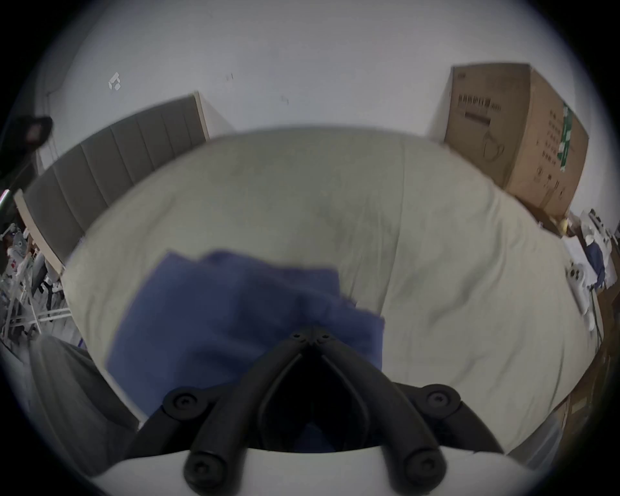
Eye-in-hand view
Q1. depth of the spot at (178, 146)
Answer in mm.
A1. 772 millimetres

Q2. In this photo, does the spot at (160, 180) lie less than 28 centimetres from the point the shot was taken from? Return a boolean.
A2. False

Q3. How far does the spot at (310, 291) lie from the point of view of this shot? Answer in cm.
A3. 15.2 centimetres

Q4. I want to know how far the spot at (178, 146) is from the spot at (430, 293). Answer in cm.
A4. 124.4 centimetres

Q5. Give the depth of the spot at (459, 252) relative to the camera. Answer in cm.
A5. 20.1 centimetres

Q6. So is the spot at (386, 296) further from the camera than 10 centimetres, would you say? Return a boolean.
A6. True

